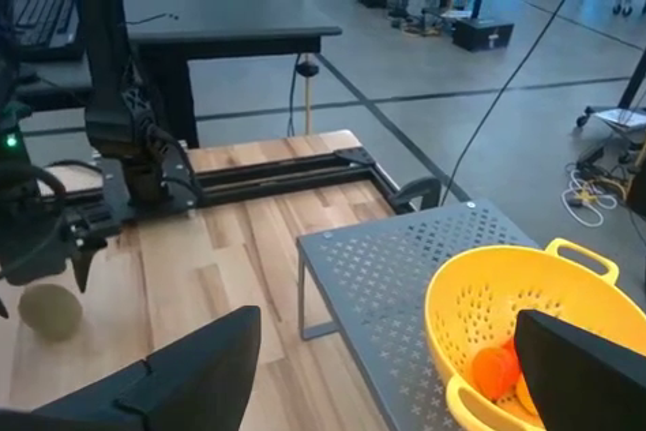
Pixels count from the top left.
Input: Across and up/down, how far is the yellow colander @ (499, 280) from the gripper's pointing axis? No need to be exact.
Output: 0.10 metres to the right, 0.09 metres down
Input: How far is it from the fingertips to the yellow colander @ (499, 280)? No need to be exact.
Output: 0.26 metres
